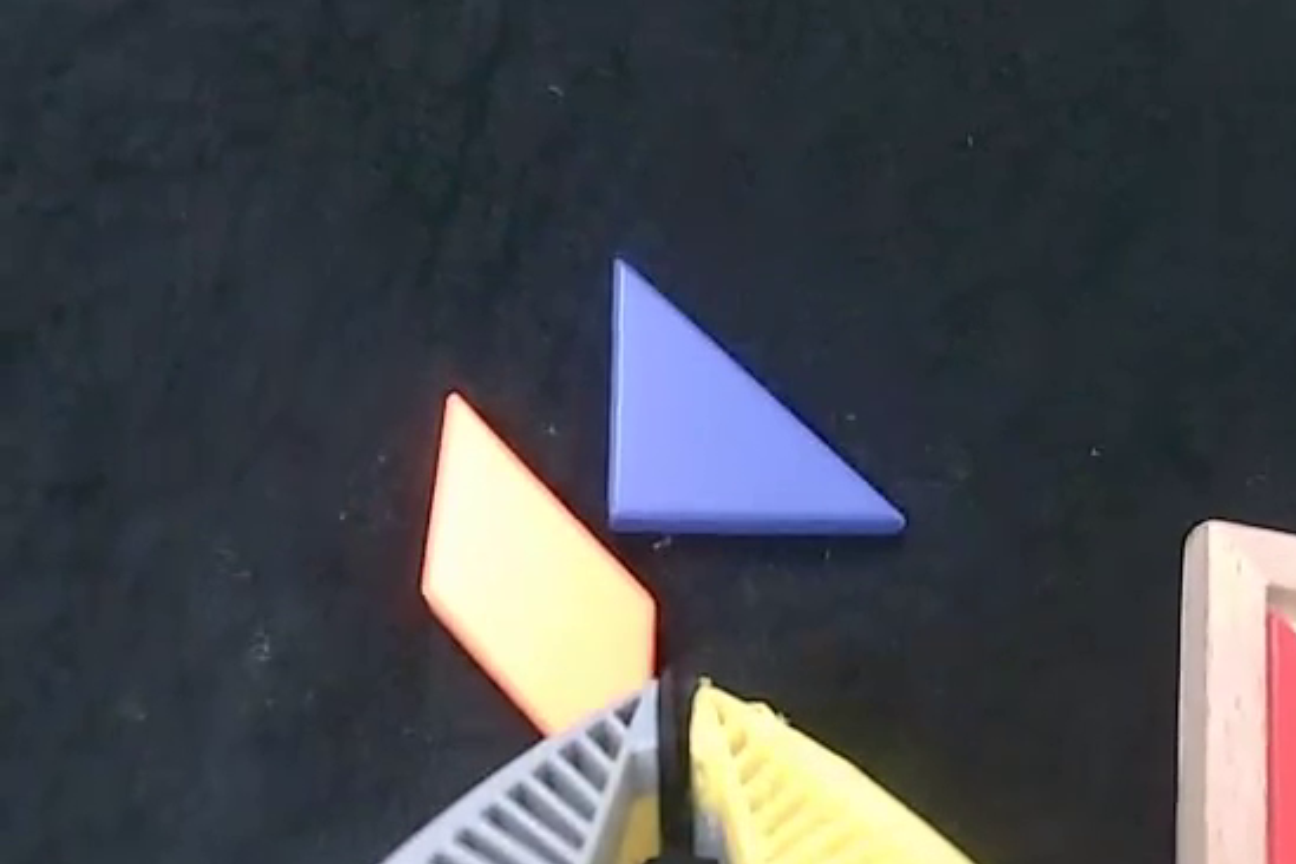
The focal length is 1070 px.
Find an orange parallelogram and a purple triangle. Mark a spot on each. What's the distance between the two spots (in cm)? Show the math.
Orange parallelogram: at (532, 570), depth ≈ 17.1 cm
Purple triangle: at (709, 440), depth ≈ 18.3 cm
Offset in the image plane ≈ 3.5 cm
Depth offset = 18.3 - 17.1 = 1.2 cm
Total distance = sqrt(offset in the image plane^2 + depth offset^2) = sqrt(3.5^2 + 1.2^2) = 3.7 cm
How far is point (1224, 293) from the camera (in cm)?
20.6
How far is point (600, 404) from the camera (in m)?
0.190
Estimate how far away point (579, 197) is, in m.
0.204
